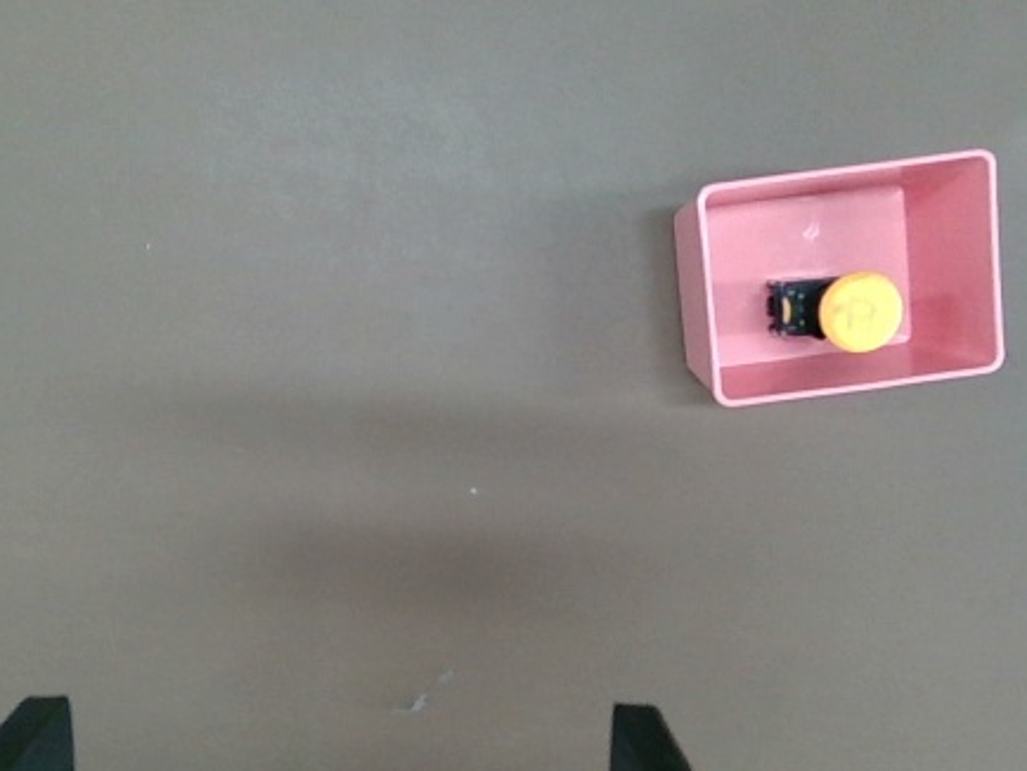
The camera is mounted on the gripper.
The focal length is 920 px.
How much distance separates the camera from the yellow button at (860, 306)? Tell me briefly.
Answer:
The yellow button at (860, 306) appears at a camera distance of 16.9 inches.
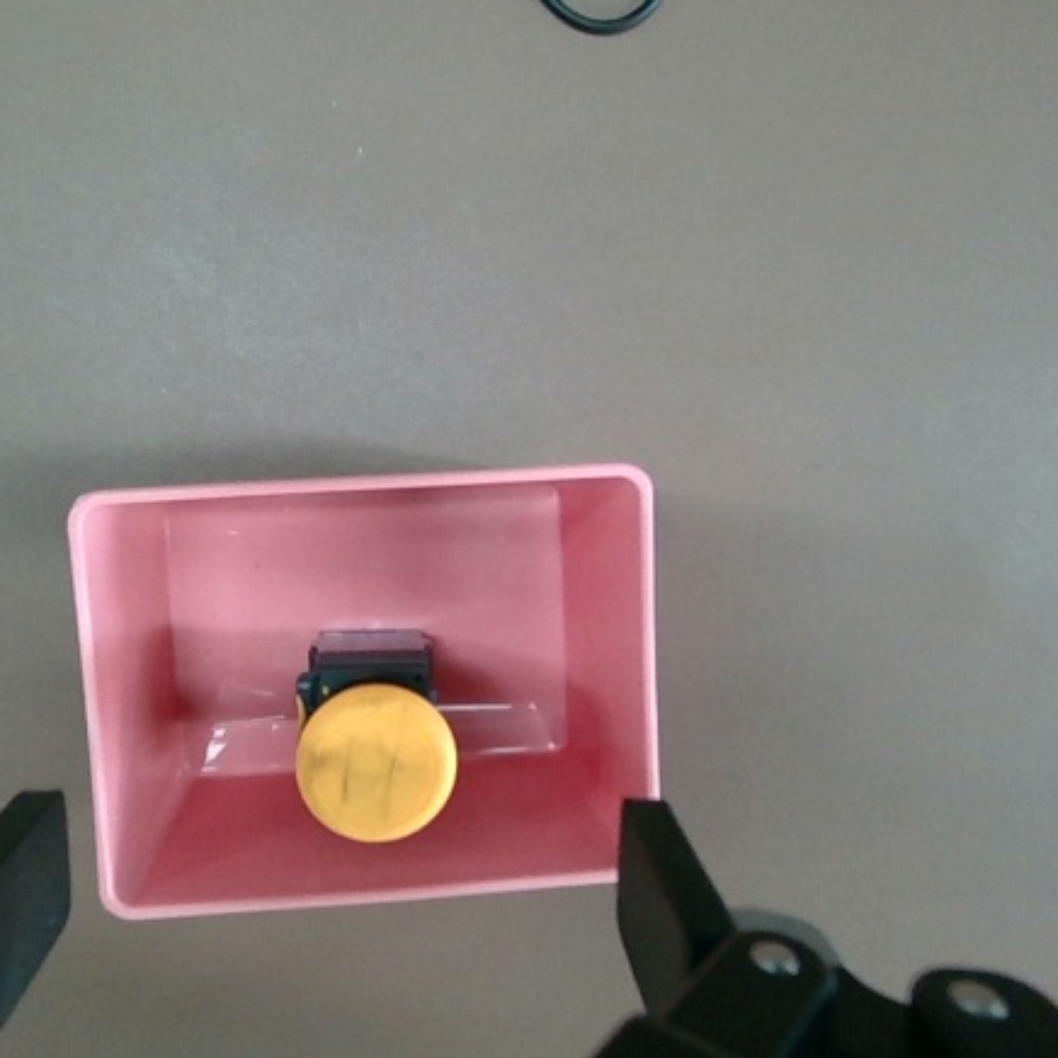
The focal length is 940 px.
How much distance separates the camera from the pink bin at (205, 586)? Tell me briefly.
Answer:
The pink bin at (205, 586) appears at a camera distance of 11.8 inches.
